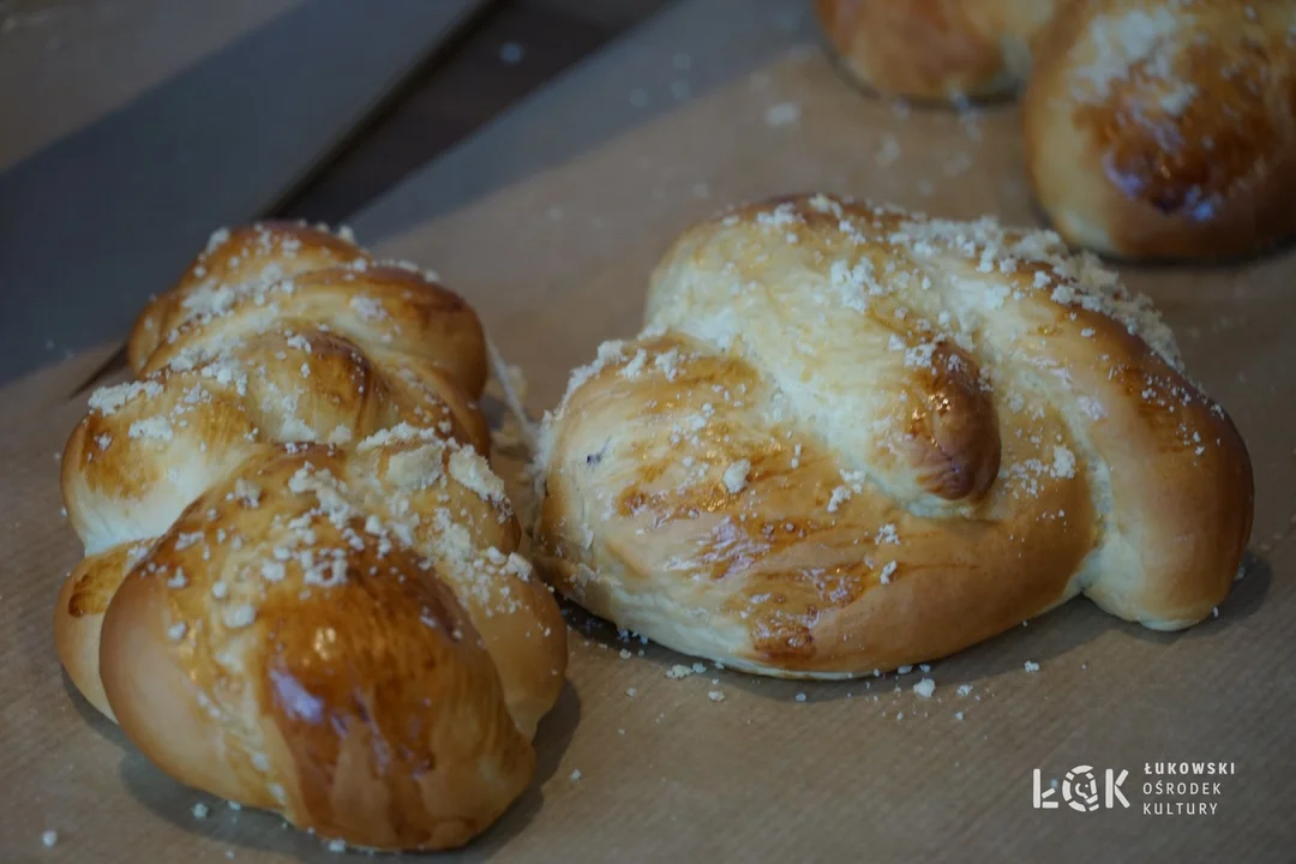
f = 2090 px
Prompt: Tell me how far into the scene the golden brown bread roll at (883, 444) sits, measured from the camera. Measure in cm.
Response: 34.5 cm.

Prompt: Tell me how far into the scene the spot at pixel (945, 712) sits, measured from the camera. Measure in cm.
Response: 35.2 cm.

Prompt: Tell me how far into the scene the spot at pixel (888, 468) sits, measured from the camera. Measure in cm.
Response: 34.6 cm.

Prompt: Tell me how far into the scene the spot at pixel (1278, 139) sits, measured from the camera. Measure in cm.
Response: 44.7 cm.

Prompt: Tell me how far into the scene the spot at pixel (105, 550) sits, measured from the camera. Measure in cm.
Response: 35.0 cm.

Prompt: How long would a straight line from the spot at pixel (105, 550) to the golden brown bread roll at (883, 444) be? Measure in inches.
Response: 5.2 in.

